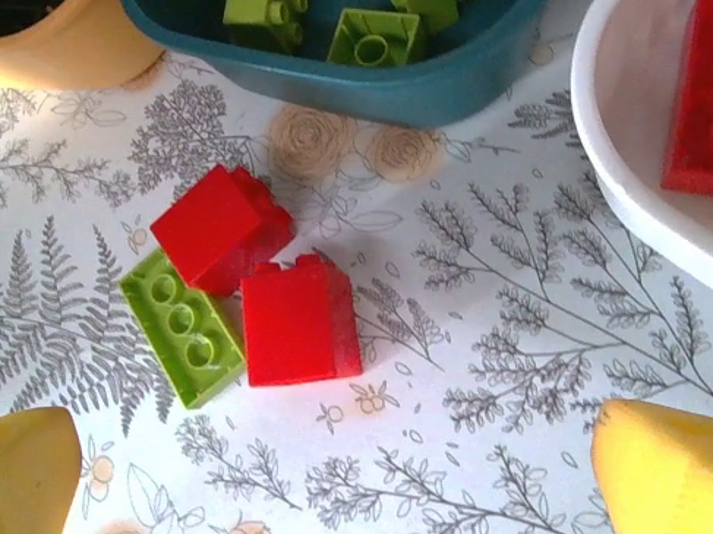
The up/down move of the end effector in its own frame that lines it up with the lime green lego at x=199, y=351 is 7.4 cm down.
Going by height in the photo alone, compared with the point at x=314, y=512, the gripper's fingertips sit higher.
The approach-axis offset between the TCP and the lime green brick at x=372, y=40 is 15.8 cm.
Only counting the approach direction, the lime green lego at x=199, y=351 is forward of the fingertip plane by 11.4 cm.
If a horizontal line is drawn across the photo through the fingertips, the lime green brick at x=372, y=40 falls above it.
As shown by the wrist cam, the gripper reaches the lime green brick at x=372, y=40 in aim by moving up.
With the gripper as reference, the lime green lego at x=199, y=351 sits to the left.
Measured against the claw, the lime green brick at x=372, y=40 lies right.
